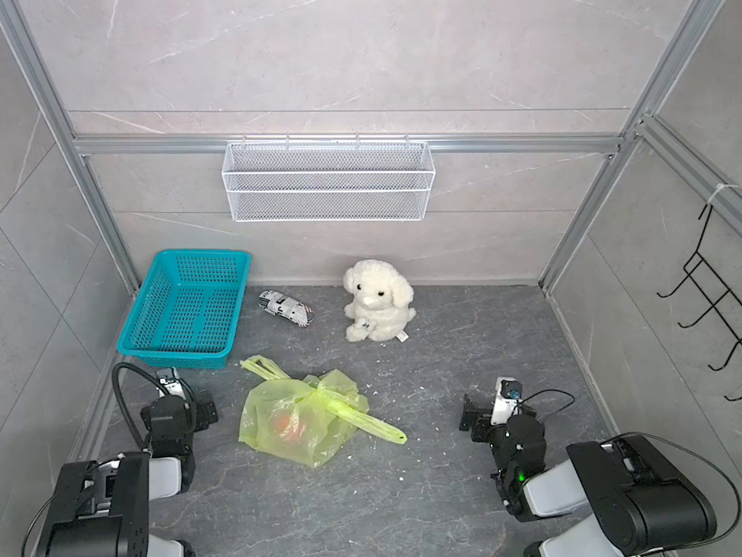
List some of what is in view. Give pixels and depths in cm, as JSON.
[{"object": "yellow-green avocado plastic bag", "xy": [298, 422], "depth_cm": 79.4}, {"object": "teal plastic basket", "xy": [189, 308], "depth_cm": 117.1}, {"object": "white plush dog toy", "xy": [381, 299], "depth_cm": 96.9}, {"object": "white wire mesh shelf", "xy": [260, 187], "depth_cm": 90.1}, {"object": "newspaper print pouch", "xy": [289, 309], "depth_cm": 112.4}]
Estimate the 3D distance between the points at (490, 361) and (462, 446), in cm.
25.0
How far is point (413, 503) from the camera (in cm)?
85.6
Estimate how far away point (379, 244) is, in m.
1.169
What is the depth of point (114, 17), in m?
0.765
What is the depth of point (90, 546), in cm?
43.7
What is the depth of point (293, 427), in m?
0.789
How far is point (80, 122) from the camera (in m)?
0.915
